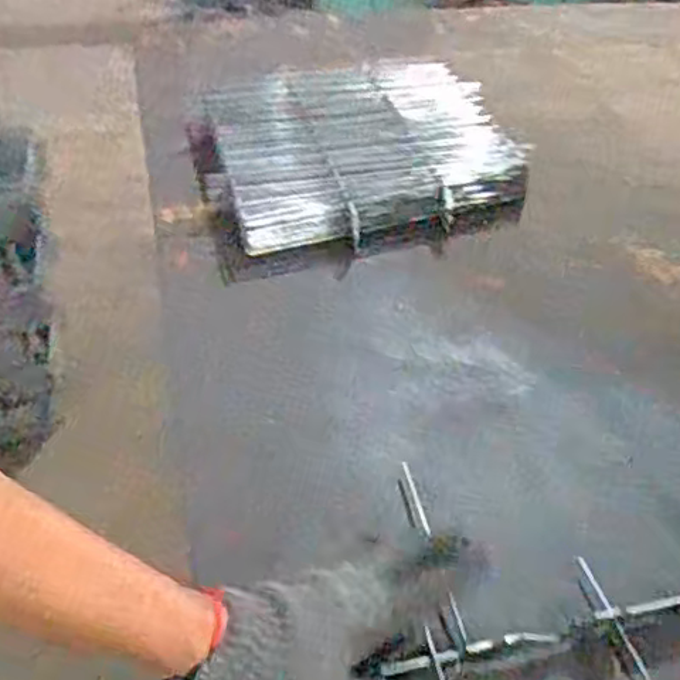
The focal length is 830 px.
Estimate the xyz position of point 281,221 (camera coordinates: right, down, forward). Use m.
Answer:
(-0.064, -0.130, 0.907)

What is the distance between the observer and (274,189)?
925 mm

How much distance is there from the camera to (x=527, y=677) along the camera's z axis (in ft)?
1.720

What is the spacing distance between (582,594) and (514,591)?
1.84 inches

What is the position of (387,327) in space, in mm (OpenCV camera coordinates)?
(48, -12, 828)

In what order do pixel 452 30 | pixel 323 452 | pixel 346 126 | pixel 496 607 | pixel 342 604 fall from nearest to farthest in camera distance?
pixel 342 604, pixel 496 607, pixel 323 452, pixel 346 126, pixel 452 30

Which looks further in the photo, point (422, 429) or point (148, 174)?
point (148, 174)

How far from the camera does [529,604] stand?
21.73 inches

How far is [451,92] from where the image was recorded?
1.058 metres

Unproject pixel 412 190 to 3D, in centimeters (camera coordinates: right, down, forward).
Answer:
(8.3, -17.0, 93.8)

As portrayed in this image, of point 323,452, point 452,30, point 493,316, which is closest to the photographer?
point 323,452

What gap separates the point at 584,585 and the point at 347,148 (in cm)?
58.8

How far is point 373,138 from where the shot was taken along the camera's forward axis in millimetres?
999

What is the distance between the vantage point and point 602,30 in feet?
3.990

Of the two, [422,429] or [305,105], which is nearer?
[422,429]

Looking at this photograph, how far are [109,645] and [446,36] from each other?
1.037 metres

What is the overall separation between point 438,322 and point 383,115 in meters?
0.343

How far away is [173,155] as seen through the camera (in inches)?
42.69

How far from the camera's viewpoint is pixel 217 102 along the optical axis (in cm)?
105.0

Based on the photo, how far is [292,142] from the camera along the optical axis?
97.9cm

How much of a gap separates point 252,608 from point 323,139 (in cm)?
63.0

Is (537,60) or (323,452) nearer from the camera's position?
(323,452)

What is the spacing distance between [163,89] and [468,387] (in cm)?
62.7
